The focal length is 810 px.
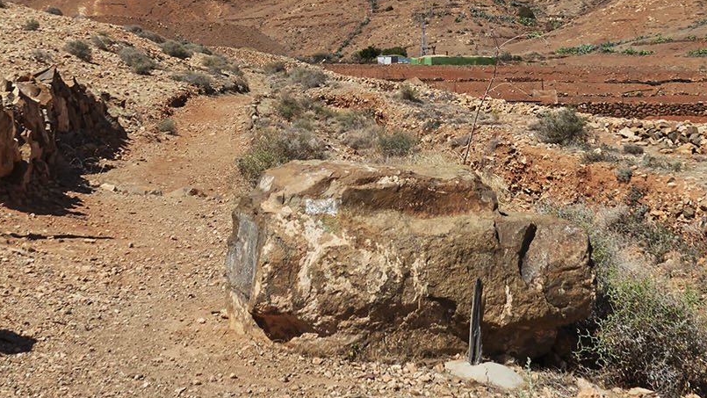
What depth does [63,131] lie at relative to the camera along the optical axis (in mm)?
12955

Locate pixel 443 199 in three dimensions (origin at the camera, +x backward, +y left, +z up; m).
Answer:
(-5.62, -0.63, 0.01)

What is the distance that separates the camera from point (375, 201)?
18.2 feet

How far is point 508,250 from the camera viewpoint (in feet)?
17.8

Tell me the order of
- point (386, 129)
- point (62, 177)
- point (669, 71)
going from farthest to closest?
point (669, 71) > point (386, 129) > point (62, 177)

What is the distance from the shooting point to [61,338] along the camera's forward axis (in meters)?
5.74

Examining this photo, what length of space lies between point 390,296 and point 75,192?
692cm

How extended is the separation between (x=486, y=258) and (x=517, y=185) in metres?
8.06

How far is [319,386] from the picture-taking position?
503cm

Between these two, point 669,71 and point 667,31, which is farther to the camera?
point 667,31

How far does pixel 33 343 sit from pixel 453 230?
2.90 m

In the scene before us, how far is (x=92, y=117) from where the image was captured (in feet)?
47.2

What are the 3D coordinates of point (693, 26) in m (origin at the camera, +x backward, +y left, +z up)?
(-47.87, -20.76, 10.52)

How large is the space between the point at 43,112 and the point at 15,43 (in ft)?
27.1

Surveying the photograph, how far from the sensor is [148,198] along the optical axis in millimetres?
11255

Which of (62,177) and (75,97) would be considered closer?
(62,177)

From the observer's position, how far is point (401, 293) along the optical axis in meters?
5.32

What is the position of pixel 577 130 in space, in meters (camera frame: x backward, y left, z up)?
(-14.78, -4.16, 1.29)

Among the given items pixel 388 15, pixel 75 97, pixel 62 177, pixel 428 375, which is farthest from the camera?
pixel 388 15

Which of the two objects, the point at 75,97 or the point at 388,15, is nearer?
the point at 75,97

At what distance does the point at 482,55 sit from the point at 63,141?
33.2 metres

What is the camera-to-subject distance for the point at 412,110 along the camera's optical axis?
18.6 metres

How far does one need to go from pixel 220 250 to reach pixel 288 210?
3.32 m
